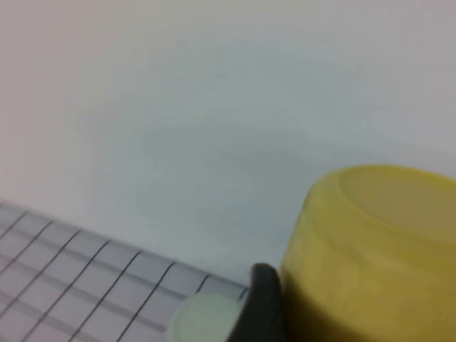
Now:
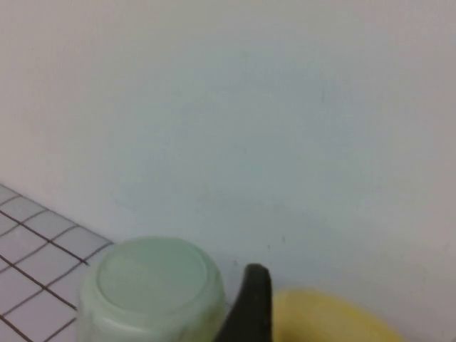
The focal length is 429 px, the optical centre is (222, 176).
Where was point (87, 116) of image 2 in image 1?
[116, 165]
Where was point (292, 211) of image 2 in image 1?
[286, 225]
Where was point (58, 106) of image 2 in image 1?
[89, 157]
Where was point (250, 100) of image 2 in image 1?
[246, 161]
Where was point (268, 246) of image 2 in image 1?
[272, 246]
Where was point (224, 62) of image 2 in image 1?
[223, 138]
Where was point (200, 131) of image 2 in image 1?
[211, 178]
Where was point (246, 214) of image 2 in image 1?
[254, 228]
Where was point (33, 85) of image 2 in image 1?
[64, 143]
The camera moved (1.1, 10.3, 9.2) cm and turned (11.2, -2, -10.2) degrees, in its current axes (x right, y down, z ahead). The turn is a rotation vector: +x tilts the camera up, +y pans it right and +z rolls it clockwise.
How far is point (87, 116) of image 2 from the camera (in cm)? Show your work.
Same point in image 1: (116, 165)
Lens distortion: small
Without the rotation = (116, 165) rotated by (-11.2, 2, 10.2) degrees = (127, 231)
Parallax in y = 231 - 116 = 115 px
Pixels from centre = 231 - 176 = 55 px
Depth = (focal length * move down - pixels from centre * move ahead) / parallax = (429 * 10.3 - 55 * 9.2) / 115 = (4418.7 - 506) / 115 = 3912.7 / 115 = 34.0 cm
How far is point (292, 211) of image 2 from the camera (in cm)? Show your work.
Same point in image 1: (286, 225)
Lens distortion: small
Without the rotation = (286, 225) rotated by (-11.2, 2, 10.2) degrees = (287, 326)
Parallax in y = 326 - 211 = 115 px
Pixels from centre = 326 - 176 = 150 px
Depth = (focal length * move down - pixels from centre * move ahead) / parallax = (429 * 10.3 - 150 * 9.2) / 115 = (4418.7 - 1380) / 115 = 3038.7 / 115 = 26.4 cm
